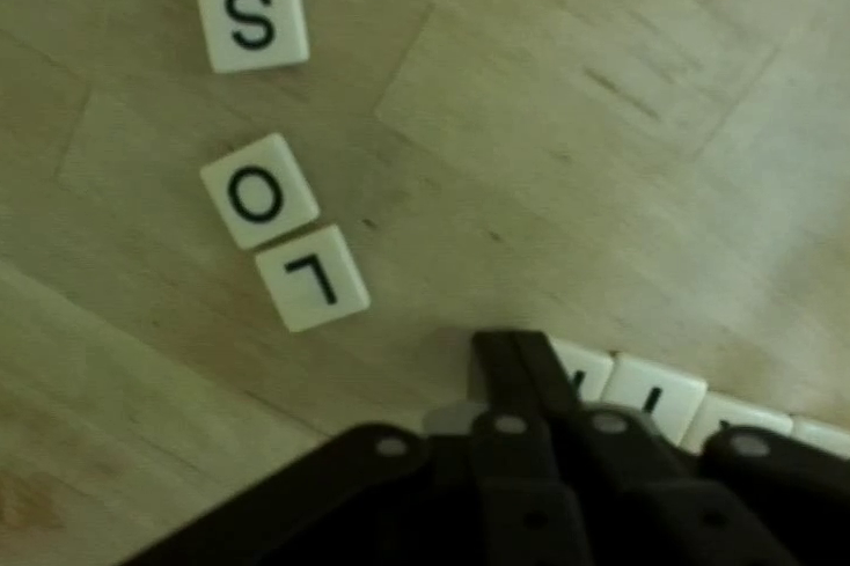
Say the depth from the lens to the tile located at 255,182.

roughly 16.8 centimetres

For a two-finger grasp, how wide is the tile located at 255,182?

roughly 1.9 centimetres

